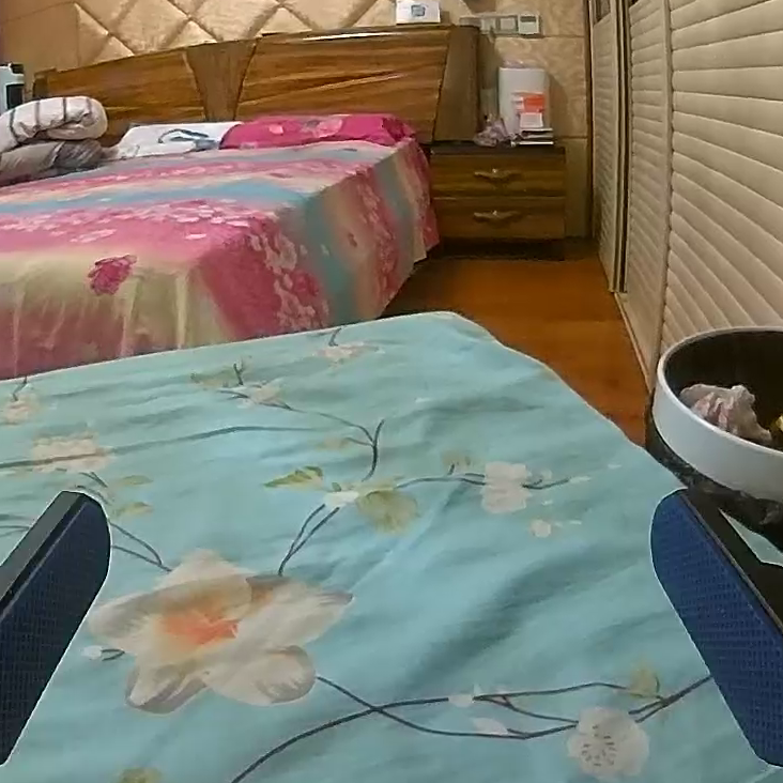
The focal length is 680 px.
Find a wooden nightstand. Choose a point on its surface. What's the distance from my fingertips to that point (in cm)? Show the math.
Where the fingertips would meet: at (379, 486), depth ≈ 13.1 cm
Wooden nightstand: at (492, 194), depth ≈ 236.1 cm
Forward = object depth − fingertip depth = 236.1 − 13.1 = 223.0 cm
Right of the fingertips ≈ 39.8 cm
Down from the fingertips ≈ -45.2 cm
Straight-line distance = √(forward² + right² + down²) = √(223.0² + 39.8² + (-45.2)²) = 231.0 cm
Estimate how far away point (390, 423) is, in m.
0.41
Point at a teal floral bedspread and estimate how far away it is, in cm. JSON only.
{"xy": [380, 695], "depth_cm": 21.3}
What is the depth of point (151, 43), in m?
2.75
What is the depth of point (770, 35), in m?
0.65
